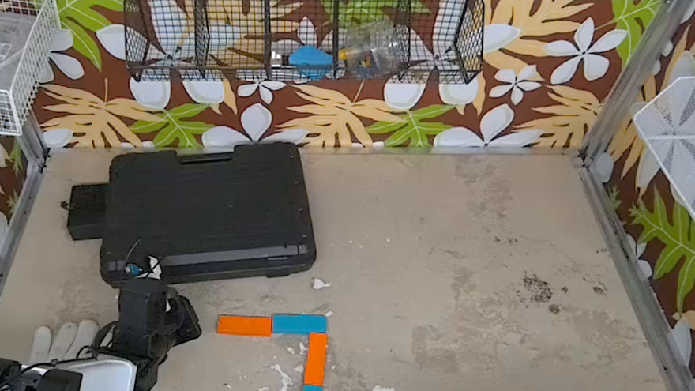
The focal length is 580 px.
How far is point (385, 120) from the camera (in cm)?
120.3
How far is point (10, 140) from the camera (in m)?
1.19
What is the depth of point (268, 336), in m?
0.96
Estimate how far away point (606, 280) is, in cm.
103.6
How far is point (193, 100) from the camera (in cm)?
117.7
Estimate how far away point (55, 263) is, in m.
1.06
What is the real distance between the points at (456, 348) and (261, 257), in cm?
35.6
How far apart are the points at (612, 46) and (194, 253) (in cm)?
85.7
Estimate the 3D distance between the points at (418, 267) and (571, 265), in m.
0.28
